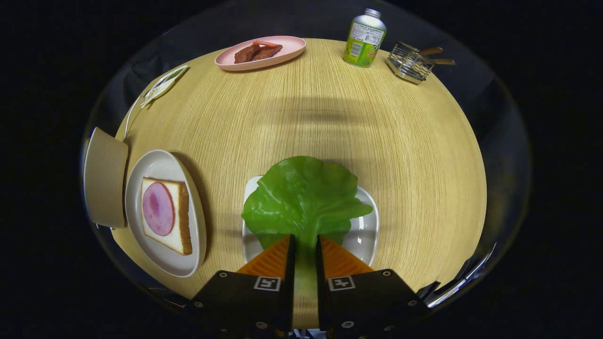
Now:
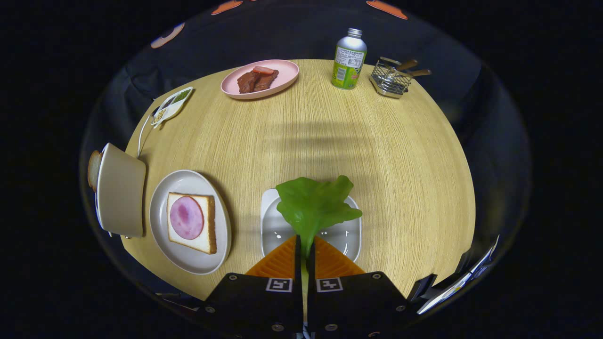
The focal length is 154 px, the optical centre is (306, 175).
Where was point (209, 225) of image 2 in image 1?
[181, 220]
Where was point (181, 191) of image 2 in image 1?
[154, 176]
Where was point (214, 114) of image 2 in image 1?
[203, 88]
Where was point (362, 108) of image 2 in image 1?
[379, 86]
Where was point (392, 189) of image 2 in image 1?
[415, 185]
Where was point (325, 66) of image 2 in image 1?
[336, 45]
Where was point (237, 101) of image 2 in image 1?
[230, 73]
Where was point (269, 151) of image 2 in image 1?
[261, 127]
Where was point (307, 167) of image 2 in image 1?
[310, 148]
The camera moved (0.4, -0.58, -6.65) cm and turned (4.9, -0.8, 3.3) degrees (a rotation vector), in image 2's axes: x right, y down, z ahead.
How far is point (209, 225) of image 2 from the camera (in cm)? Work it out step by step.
Match in image 1: (181, 220)
Lens distortion: too large to triangulate
Estimated depth ≈ 20.0 cm
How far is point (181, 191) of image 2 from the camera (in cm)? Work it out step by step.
Match in image 1: (154, 176)
Lens distortion: too large to triangulate
Estimated depth ≈ 22.1 cm
